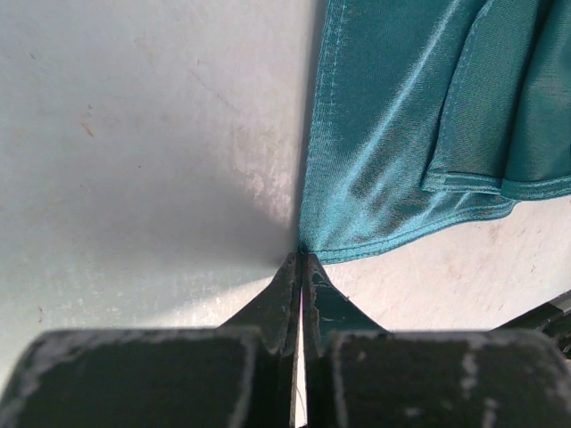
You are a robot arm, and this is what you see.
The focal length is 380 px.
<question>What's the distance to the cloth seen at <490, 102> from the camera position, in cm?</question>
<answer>~17.5 centimeters</answer>
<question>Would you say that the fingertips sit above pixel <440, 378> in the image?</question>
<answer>yes</answer>
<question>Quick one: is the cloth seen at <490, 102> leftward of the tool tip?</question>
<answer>no</answer>
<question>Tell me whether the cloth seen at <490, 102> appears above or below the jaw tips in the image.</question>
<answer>above</answer>
